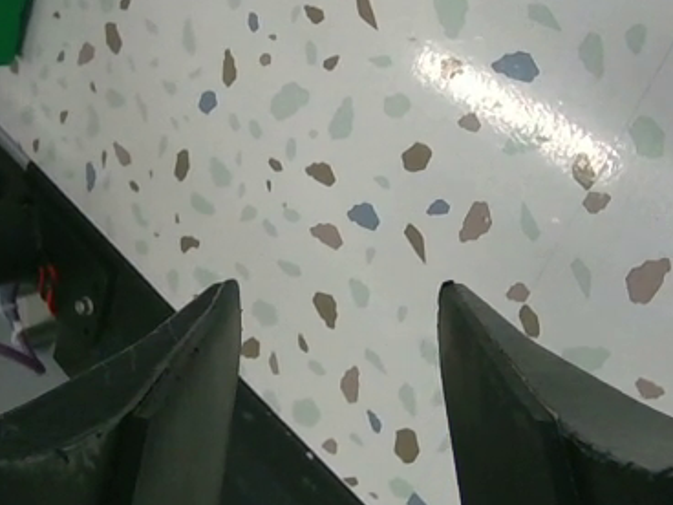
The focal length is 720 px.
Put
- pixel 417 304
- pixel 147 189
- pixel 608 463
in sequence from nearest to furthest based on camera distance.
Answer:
1. pixel 608 463
2. pixel 417 304
3. pixel 147 189

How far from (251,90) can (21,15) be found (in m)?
0.234

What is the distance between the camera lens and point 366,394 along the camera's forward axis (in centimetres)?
36.4

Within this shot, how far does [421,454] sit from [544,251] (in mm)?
123

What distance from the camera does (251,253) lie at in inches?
15.67

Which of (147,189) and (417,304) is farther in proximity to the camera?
(147,189)

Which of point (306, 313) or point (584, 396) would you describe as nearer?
point (584, 396)

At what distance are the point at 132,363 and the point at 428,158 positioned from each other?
0.229 meters

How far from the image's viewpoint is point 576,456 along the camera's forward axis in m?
0.063

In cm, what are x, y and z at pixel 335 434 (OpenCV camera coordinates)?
(0.0, 9.5, 38.4)

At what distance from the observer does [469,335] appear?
0.114m

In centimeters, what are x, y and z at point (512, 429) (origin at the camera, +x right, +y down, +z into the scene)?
(2.1, 2.0, 8.5)

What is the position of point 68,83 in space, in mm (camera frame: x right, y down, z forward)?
(-183, -115, 484)

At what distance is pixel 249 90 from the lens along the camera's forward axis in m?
0.373

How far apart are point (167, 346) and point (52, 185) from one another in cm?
45.9

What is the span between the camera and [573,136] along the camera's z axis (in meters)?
0.268

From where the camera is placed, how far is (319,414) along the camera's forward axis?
389 millimetres

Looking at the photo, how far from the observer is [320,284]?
0.368 metres

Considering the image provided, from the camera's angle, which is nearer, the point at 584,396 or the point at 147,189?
the point at 584,396

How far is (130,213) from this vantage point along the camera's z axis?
46.7cm

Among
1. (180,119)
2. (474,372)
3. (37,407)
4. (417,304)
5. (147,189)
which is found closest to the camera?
(37,407)

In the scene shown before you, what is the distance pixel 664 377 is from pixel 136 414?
0.235m
